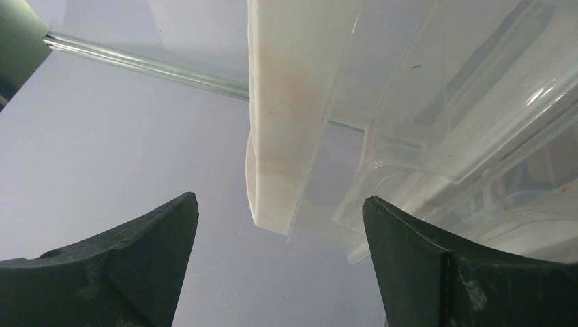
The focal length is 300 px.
Please tell me the depth of point <164, 284> as seen from the camera.
1: 51 mm
2: 109 mm
Answer: 2: 109 mm
Please determine how far apart point <292, 201> and point <161, 268> are.
1: 47 mm
2: 91 mm
Answer: 2: 91 mm
From the camera, how far is point <292, 201>?
1: 384 mm
2: 812 mm
3: 181 mm
4: 1718 mm
Answer: 3: 181 mm
